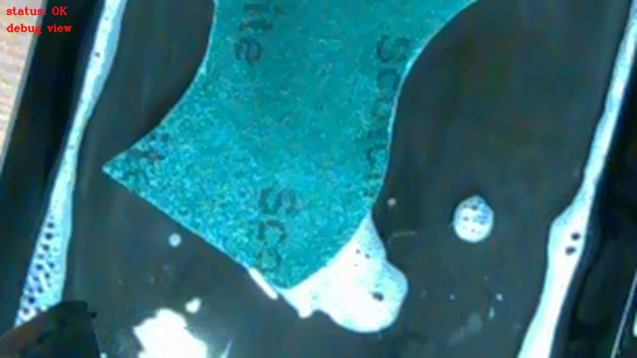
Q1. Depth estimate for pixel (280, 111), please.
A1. 0.201 meters.

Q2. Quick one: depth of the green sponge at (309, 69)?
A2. 0.200 meters.

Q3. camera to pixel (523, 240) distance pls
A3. 0.235 meters.

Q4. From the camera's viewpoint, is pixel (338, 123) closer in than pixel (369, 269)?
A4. Yep.

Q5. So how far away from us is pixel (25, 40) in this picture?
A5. 0.229 meters.

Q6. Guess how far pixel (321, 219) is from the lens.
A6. 0.207 meters.

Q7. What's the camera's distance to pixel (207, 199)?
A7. 0.205 meters.

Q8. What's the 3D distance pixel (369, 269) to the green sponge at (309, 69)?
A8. 0.075 meters.

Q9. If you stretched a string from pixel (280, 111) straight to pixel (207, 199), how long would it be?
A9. 0.034 meters.

